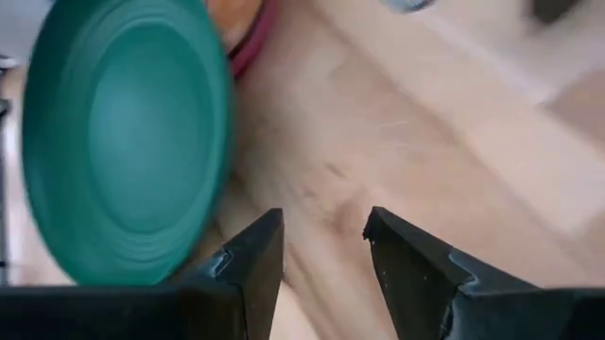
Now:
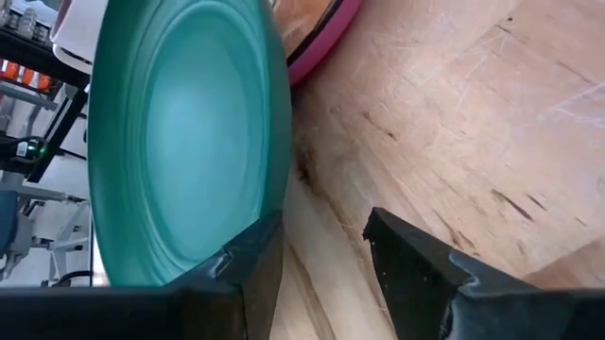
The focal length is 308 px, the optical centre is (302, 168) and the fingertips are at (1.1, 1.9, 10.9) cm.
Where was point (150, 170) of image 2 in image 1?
[94, 166]
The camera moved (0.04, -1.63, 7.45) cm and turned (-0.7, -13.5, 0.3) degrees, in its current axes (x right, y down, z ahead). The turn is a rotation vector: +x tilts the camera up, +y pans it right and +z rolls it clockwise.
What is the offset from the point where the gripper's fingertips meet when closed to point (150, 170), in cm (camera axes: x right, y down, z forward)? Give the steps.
Match in image 1: (94, 166)
Lens distortion: small
Without the rotation = (94, 166) rotated by (0.7, 13.5, -0.3) degrees = (187, 163)
Shift in x = 187 - 150 = 37 px
Pixels from centre = 187 - 302 = -115 px
Depth = (focal length · move right - pixels from centre · move ahead) / shift = (308 · 0.04 - (-115) · 7.45) / 37 = (12.32 - (-856.75)) / 37 = 869.07 / 37 = 23.5 cm
Right of the camera = (x - centre x) · depth / focal length = (150 - 302) · 23.5 / 308 = -11.6 cm
Down from the camera = (y - centre y) · depth / focal length = (170 - 168) · 23.5 / 308 = 0.2 cm
Offset = (right, down, depth) - fingertips = (-11.6, 0.2, 23.5) - (1.1, 1.9, 10.9) = (-12.7, -1.7, 12.6) cm
Between the fingers? no
